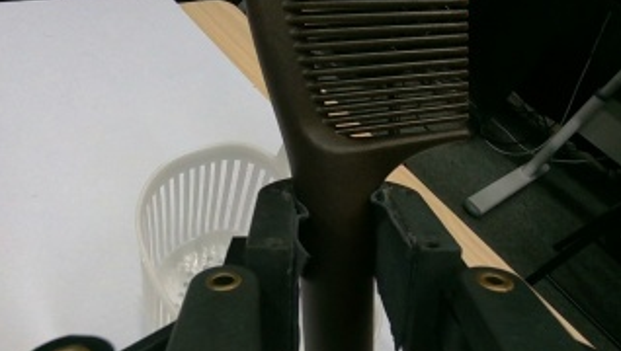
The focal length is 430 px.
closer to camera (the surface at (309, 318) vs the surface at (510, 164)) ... The surface at (309, 318).
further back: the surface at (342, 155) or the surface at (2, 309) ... The surface at (2, 309).
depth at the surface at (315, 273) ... 9.1 cm.
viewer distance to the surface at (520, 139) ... 169.1 cm.
